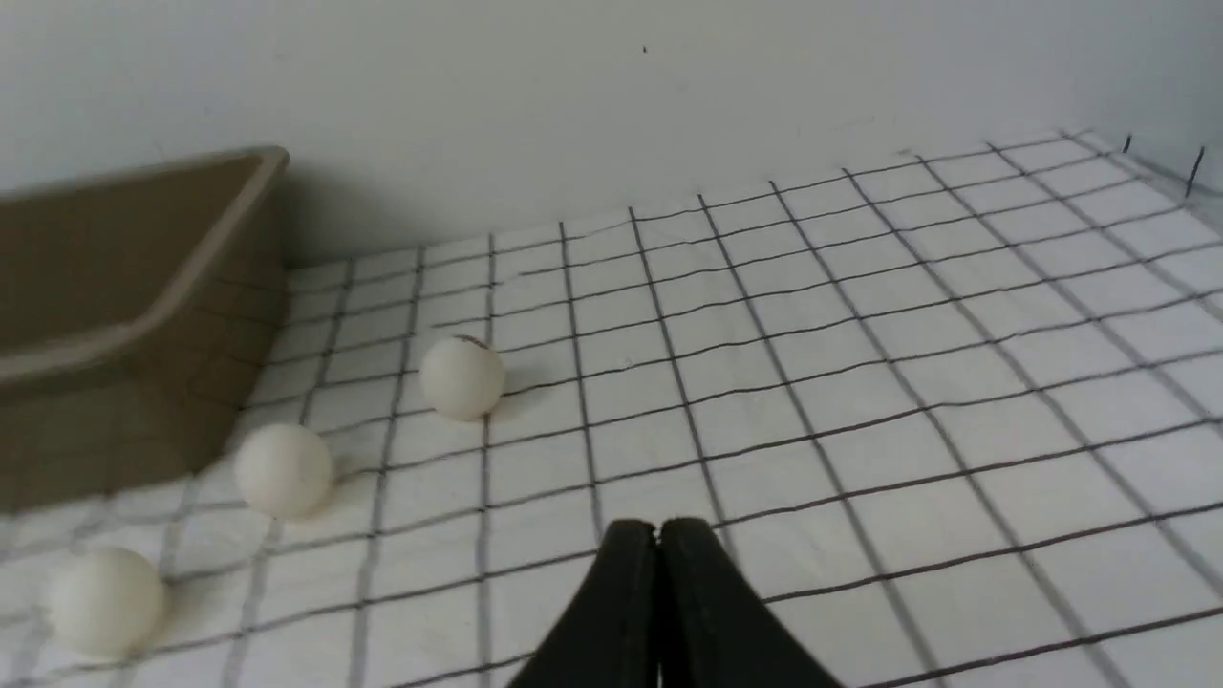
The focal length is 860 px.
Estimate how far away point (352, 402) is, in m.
0.456
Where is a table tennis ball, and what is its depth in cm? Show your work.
Position in the image: (461, 369)
Opposite edges: (424, 359), (499, 396)
Size in the image = sqrt((499 - 424)^2 + (396 - 359)^2) = 84 px
Real size: about 4.0 cm
Depth = focal length * real size / size in the image = 860 * 4.0 / 84 = 41.0 cm
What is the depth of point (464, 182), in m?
0.574
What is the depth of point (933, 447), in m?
0.348
